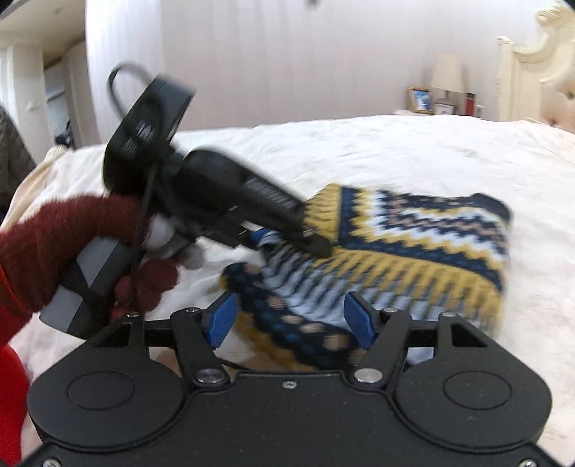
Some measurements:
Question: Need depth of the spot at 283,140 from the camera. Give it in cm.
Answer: roughly 59.0 cm

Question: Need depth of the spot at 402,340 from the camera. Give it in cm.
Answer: roughly 7.2 cm

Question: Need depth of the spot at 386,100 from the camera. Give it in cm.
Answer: roughly 128.0 cm

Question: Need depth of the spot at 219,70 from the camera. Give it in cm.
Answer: roughly 103.0 cm

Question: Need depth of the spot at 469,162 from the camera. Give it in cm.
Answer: roughly 45.9 cm

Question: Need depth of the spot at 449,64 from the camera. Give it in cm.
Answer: roughly 107.1 cm

